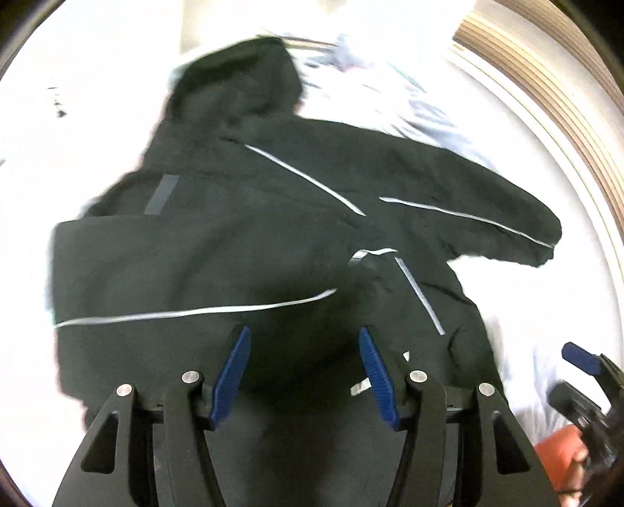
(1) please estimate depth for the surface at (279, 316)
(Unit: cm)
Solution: 24.1 centimetres or so.
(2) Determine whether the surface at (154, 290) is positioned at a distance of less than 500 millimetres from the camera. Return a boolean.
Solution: True
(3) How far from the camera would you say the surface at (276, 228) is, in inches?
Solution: About 10.9 inches from the camera.
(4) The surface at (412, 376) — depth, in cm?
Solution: Looks like 7.3 centimetres.
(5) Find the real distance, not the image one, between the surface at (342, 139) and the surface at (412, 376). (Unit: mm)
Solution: About 335 millimetres apart.
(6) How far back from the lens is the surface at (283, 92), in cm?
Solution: 35.0 centimetres, roughly.
